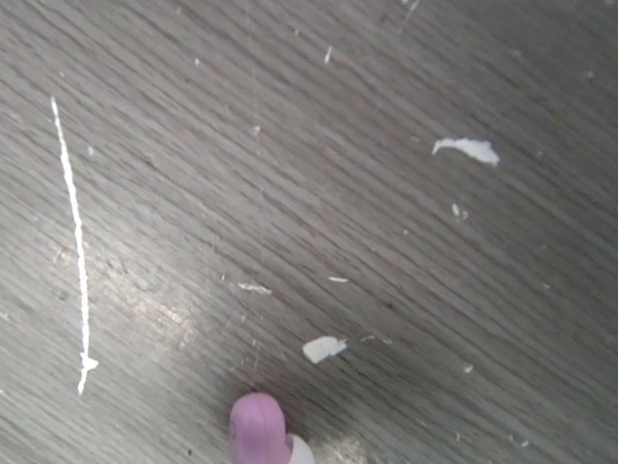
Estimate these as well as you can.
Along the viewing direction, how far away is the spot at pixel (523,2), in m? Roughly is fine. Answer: About 0.11 metres.
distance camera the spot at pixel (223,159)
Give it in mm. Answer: Roughly 106 millimetres.
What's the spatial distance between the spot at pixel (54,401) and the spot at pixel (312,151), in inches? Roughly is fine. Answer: Around 4 inches, point to point.
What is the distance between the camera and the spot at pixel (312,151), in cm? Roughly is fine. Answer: 11 centimetres or so.
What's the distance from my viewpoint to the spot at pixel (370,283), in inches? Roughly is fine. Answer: Its depth is about 4 inches.
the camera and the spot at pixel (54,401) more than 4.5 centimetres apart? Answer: Yes
